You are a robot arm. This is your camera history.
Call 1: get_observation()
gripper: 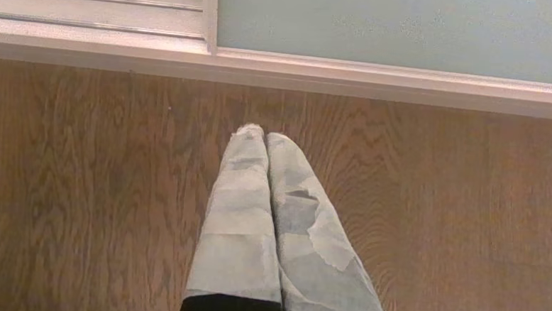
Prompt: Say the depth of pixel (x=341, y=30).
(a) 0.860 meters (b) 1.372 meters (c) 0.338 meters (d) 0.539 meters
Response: (d) 0.539 meters

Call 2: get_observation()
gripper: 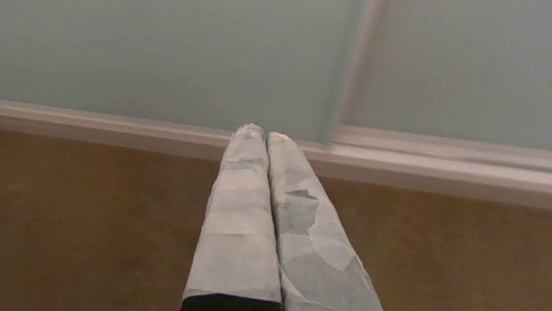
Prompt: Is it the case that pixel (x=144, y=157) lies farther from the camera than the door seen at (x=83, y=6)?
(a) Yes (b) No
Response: (a) Yes

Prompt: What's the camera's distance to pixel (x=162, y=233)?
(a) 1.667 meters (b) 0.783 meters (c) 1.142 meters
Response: (b) 0.783 meters

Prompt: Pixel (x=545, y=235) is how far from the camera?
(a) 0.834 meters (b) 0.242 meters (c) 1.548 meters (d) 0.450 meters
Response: (a) 0.834 meters

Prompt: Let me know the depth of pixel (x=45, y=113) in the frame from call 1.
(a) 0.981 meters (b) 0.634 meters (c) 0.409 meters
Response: (b) 0.634 meters

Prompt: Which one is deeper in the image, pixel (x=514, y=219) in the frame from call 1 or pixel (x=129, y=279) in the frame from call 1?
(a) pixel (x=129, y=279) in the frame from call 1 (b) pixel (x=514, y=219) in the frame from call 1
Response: (b) pixel (x=514, y=219) in the frame from call 1

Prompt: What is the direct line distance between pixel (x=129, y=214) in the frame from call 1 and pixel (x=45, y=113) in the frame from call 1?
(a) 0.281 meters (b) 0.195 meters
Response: (b) 0.195 meters

